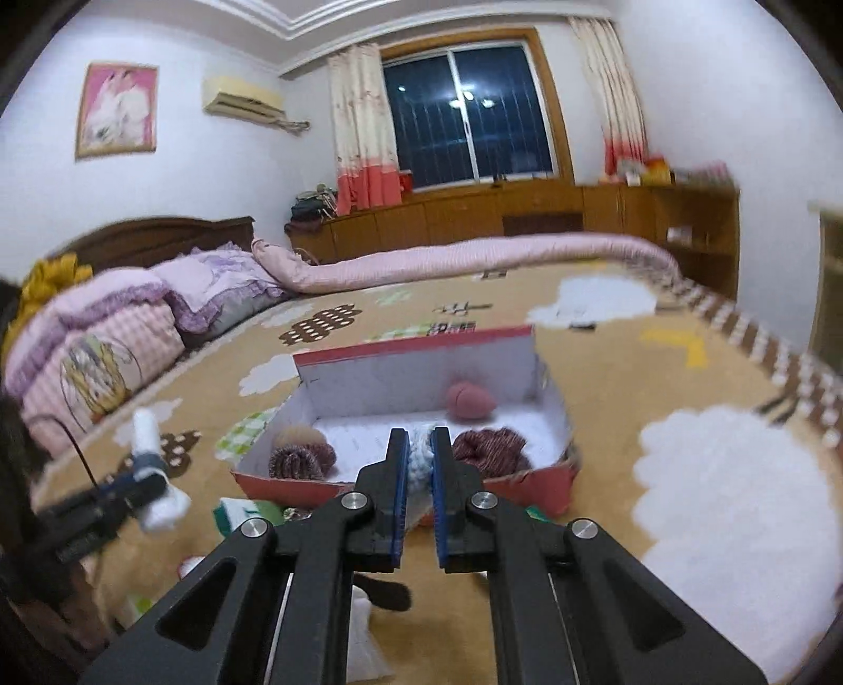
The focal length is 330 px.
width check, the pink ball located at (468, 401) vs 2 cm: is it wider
Yes

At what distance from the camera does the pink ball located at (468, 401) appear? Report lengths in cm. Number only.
31.8

